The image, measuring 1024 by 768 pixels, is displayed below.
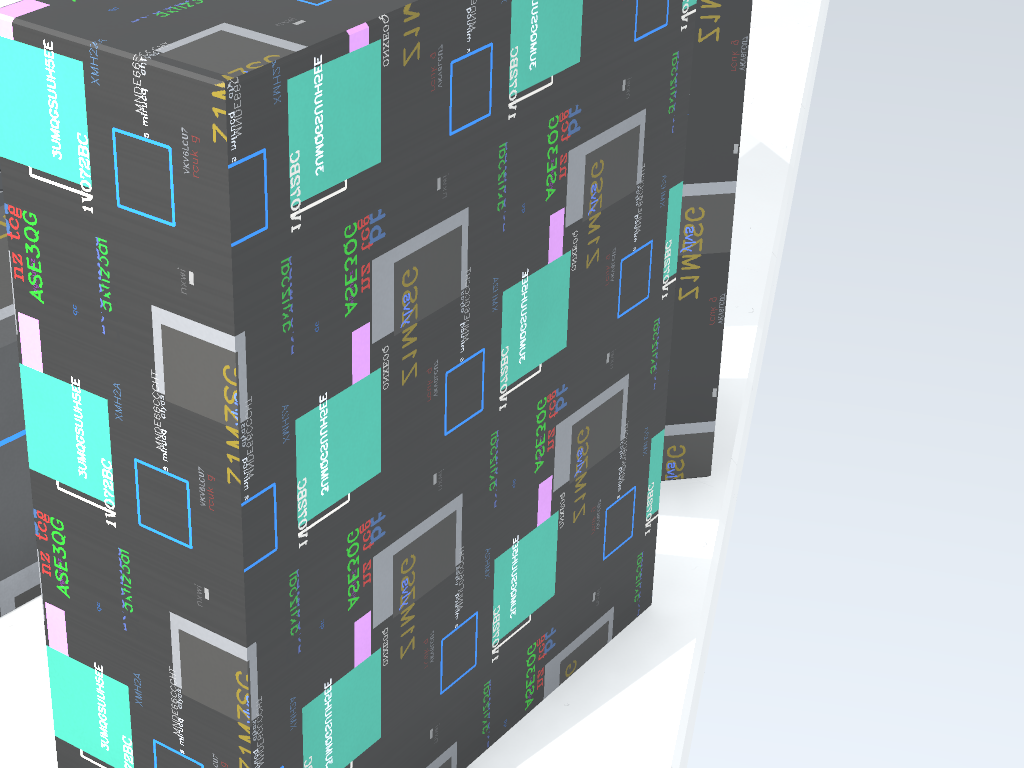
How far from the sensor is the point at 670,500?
2.188 feet

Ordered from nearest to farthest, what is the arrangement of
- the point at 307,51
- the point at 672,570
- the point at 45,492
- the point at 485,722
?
the point at 307,51, the point at 45,492, the point at 485,722, the point at 672,570

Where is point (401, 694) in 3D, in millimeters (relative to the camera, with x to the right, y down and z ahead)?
(-26, 74, 510)

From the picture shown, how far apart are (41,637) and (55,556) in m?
0.127

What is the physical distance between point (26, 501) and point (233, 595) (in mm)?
169

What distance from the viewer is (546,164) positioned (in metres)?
0.491

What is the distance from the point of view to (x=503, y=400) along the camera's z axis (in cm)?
50.7

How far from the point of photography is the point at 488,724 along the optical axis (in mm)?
553

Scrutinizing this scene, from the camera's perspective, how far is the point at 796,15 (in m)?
1.069

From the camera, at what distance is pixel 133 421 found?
0.441 m

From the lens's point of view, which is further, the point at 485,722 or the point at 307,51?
the point at 485,722

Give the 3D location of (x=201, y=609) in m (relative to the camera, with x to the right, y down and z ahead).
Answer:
(-0.066, 0.048, 0.452)

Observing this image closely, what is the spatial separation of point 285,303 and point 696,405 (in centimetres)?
26.4

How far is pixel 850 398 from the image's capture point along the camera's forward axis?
2.559m

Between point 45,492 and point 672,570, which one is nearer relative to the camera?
point 45,492

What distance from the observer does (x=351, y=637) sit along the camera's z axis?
483 mm

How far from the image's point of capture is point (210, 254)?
16.03 inches

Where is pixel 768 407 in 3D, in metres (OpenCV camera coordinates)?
(0.305, 0.028, 2.534)

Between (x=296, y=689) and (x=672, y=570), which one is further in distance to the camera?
(x=672, y=570)

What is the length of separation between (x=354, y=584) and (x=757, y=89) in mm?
553

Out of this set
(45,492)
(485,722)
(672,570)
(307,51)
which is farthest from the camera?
(672,570)

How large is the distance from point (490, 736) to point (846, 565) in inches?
68.08

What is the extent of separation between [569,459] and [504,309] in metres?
0.064
